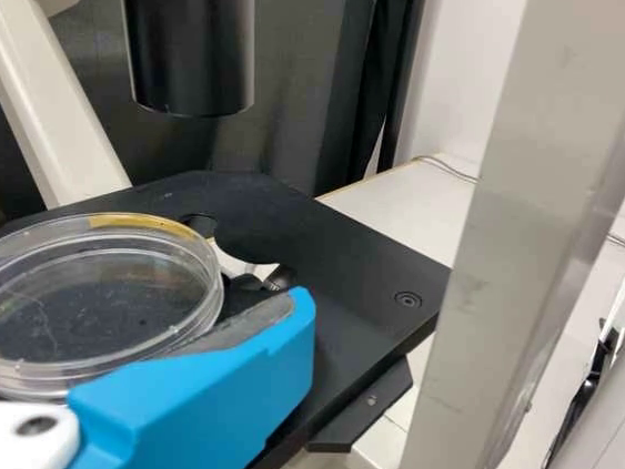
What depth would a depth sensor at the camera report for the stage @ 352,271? approximately 234 mm
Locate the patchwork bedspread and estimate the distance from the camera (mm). There isn't a patchwork bedspread in this view.
